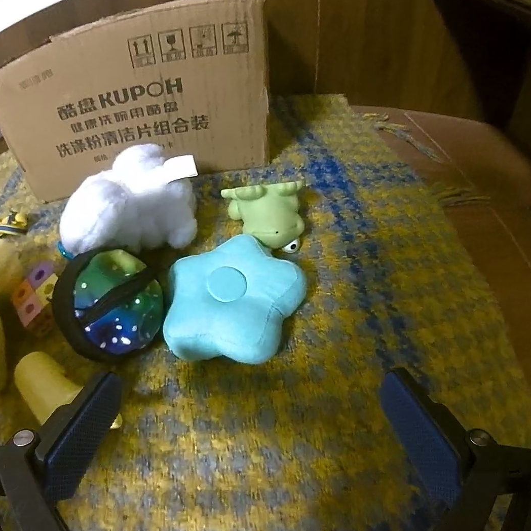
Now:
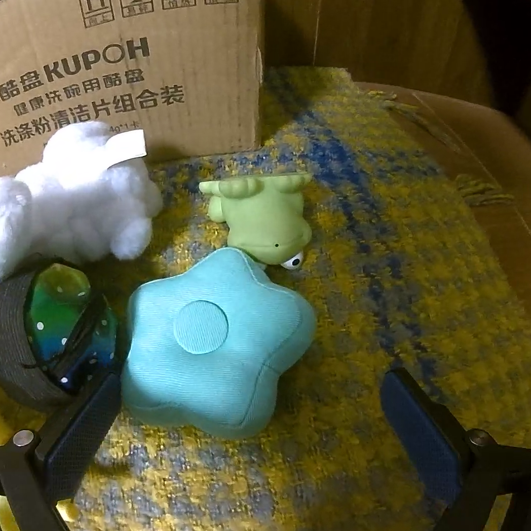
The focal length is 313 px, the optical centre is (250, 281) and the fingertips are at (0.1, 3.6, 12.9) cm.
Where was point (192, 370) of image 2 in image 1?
[221, 312]
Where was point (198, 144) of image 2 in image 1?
[219, 161]
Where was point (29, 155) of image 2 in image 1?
[81, 165]
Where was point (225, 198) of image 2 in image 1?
[240, 201]
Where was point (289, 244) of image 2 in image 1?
[286, 231]
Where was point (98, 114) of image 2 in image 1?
[141, 136]
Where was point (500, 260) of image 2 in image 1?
[467, 246]
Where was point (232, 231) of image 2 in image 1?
[246, 225]
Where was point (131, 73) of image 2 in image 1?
[169, 105]
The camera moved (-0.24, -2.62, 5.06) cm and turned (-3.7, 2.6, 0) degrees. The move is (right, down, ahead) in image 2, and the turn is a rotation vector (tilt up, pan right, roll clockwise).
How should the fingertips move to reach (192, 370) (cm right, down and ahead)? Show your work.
Same point in image 1: (221, 312)
Lens distortion: small
Corrected for the turn = (221, 312) rotated by (3.7, -2.6, 0) degrees = (207, 292)
Parallax in y = 292 - 370 = -78 px
Pixels from centre = 292 - 281 = 11 px
Depth = (focal length * move down - pixels from centre * move ahead) / parallax = (313 * (-2.62) - 11 * 5.06) / (-78) = (-820.06 - 55.66) / (-78) = -875.72 / (-78) = 11.2 cm
Right of the camera ≈ -2.2 cm
Down from the camera ≈ 3.3 cm
Offset = (right, down, depth) - fingertips = (-2.2, 3.3, 11.2) - (0.1, 3.6, 12.9) = (-2.3, -0.3, -1.7) cm
Would closing now pinch that exact spot? maybe
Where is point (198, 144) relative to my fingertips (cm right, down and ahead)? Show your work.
Same point in image 1: (219, 161)
Lens distortion: too large to triangulate
Depth ≈ 19.2 cm
Right of the camera ≈ -3.4 cm
Down from the camera ≈ -9.1 cm
Offset = (right, down, depth) - fingertips = (-3.4, -9.1, 19.2) - (0.1, 3.6, 12.9) = (-3.5, -12.7, 6.3) cm
Would closing now pinch that exact spot? no
